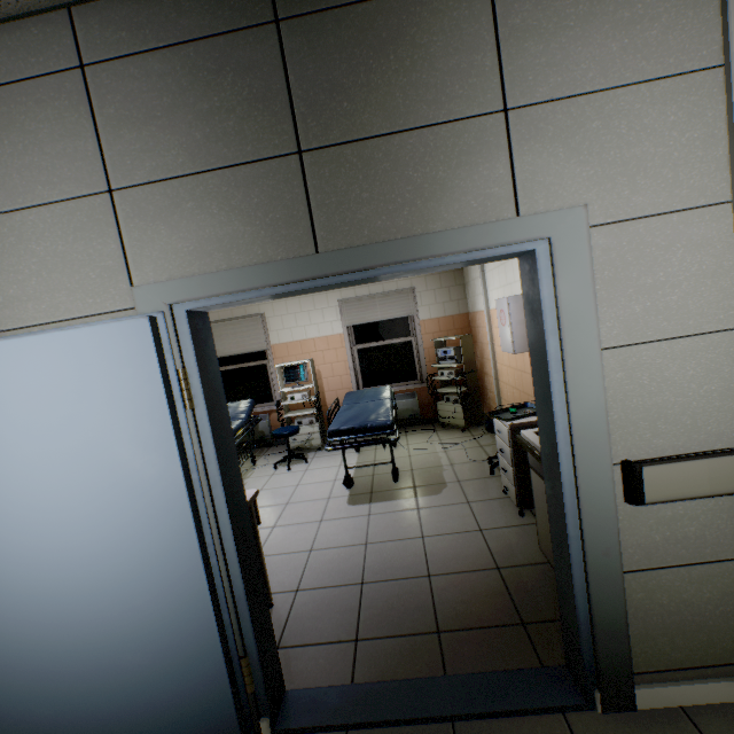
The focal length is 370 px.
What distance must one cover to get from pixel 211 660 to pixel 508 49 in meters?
2.80

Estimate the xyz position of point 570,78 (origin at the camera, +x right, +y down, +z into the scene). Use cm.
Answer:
(77, -109, 139)

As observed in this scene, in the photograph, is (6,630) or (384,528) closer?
(6,630)

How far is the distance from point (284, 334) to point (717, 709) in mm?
6201

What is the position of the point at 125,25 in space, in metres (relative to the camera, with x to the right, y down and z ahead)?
(-0.96, -1.35, 1.46)

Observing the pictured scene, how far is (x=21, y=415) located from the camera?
4.94ft

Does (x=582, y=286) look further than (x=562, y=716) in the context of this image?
No

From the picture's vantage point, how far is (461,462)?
183 inches

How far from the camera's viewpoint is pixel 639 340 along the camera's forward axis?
1.48 m

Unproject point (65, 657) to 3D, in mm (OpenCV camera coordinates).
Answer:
(-1324, 1279, 1614)

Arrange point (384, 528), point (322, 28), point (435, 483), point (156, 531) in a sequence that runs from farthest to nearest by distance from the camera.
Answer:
1. point (435, 483)
2. point (384, 528)
3. point (156, 531)
4. point (322, 28)

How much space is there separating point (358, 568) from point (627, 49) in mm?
3351

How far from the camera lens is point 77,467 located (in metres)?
1.53

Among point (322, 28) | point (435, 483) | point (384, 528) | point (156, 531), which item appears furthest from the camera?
point (435, 483)

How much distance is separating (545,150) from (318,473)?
4561 millimetres

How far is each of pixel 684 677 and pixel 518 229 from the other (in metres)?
2.09

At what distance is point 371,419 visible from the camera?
4273 millimetres

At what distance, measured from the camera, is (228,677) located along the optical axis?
1.65 meters

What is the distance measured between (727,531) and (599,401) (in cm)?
80

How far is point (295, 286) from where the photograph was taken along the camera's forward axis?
5.02 feet

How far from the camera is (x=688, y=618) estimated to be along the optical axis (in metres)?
1.60

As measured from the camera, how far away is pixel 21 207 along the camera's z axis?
5.13 ft

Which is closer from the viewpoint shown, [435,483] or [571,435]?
[571,435]
